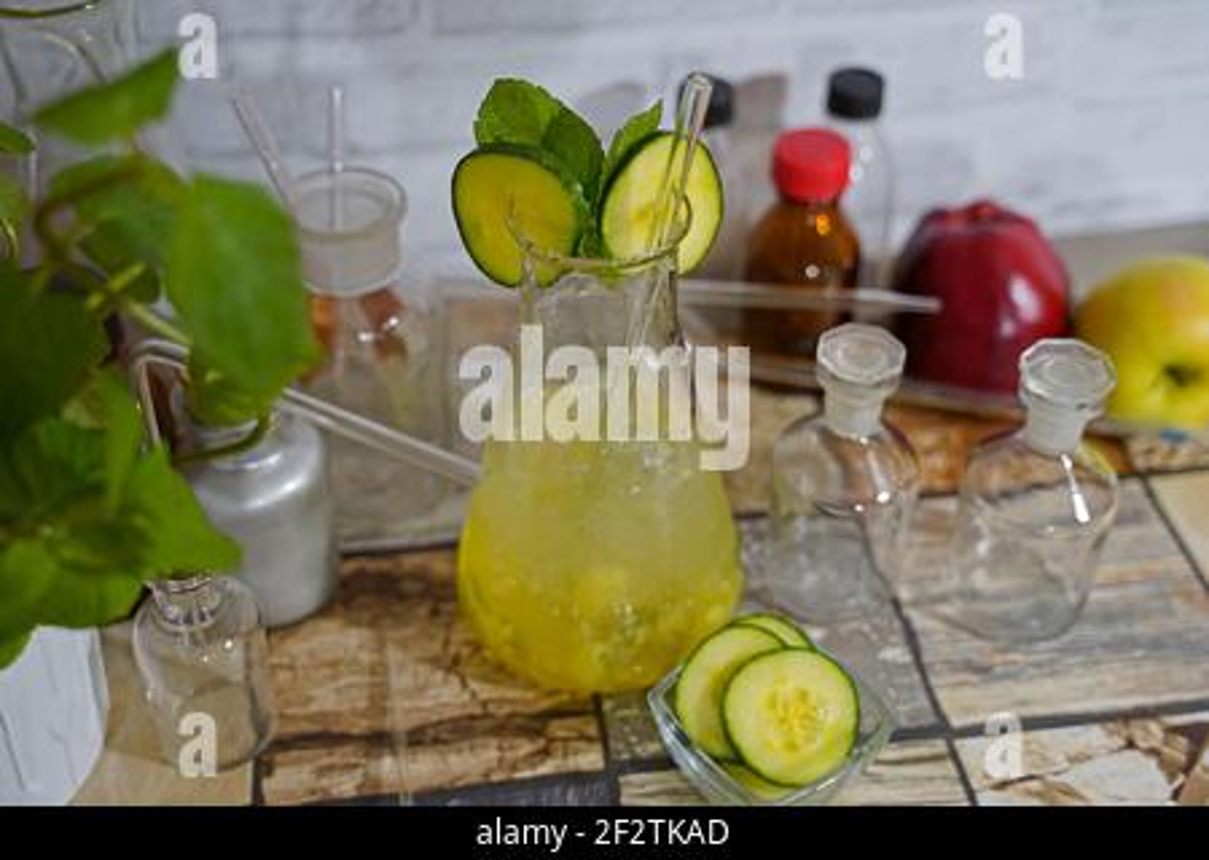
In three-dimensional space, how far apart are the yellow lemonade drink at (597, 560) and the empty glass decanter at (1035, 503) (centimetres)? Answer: Estimated: 20.4 centimetres.
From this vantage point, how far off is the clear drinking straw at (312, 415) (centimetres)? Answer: Depth: 101.5 centimetres.
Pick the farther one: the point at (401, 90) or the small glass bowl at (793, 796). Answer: The point at (401, 90) sits farther back.
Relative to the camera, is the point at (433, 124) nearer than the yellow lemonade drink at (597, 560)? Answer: no
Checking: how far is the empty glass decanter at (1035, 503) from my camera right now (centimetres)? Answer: It's 109.4 centimetres away.
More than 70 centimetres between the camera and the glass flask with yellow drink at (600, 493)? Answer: yes
